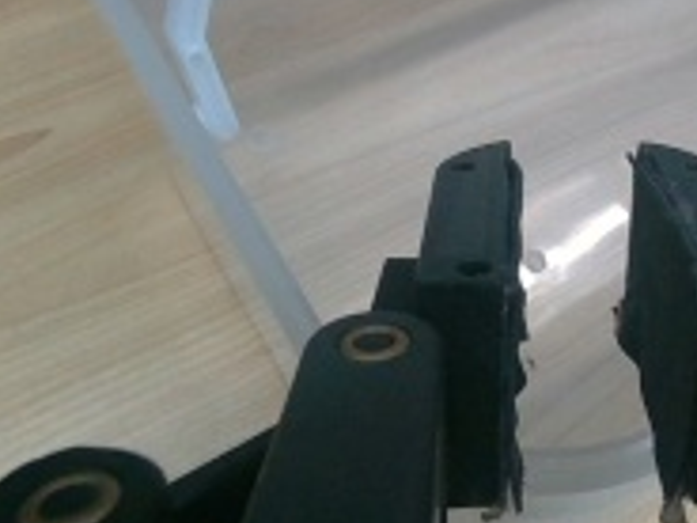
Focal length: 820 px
Looking at this photo, what's the depth of the point at <210, 324>, in cm? Reply in plain English.
Answer: Roughly 22.4 centimeters.
Looking at this photo, what's the depth of the point at <278, 176>, in cm? Reply in plain English.
Answer: Roughly 24.7 centimeters.
Looking at this photo, what's the depth of the point at <354, 217>, in cm? Reply in plain English.
Answer: Roughly 23.8 centimeters.
Looking at this photo, what's the depth of the point at <35, 358>, in cm? Reply in plain English.
Answer: Roughly 22.3 centimeters.
Looking at this photo, what's the depth of the point at <581, 384>, in cm? Reply in plain English.
Answer: Roughly 20.7 centimeters.
Looking at this photo, what's the depth of the point at <361, 430>, in cm? Reply in plain English.
Answer: Roughly 6.4 centimeters.
What depth does the camera see the point at <683, 373> at, in cm? Reply in plain English.
Answer: 7.9 centimeters or so.
